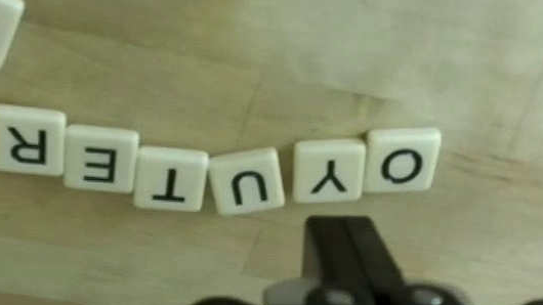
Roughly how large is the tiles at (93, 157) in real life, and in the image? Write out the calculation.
Actual size: about 1.7 cm
Edge pixels: (67, 155), (133, 162)
Size in pixels = sqrt((133 - 67)^2 + (162 - 155)^2) = 66 px
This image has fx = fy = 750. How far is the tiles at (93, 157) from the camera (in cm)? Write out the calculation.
Depth = focal length * actual size / size in pixels = 750 * 1.7 / 66 = 19.3 cm
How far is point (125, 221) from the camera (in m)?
0.215
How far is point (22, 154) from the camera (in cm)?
19.3
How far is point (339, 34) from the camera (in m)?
0.178
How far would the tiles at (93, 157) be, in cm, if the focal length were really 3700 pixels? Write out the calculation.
Depth = focal length * actual size / size in pixels = 3700 * 1.7 / 66 = 95.3 cm
